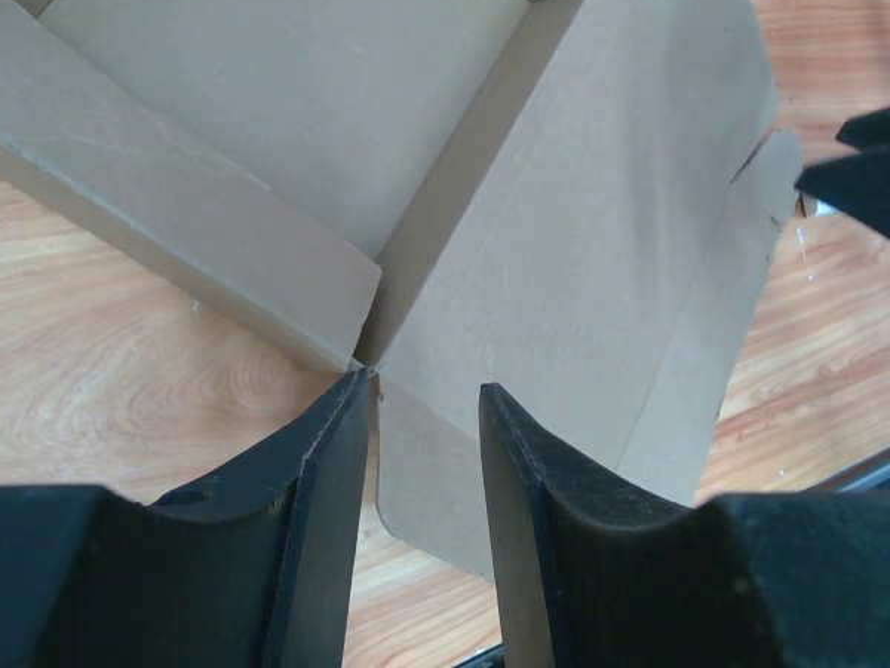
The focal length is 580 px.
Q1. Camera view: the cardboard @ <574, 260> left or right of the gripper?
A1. Right

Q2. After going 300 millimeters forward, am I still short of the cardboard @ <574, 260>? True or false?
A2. False

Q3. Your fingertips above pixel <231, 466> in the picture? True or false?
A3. True

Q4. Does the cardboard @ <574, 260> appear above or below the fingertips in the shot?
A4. Above

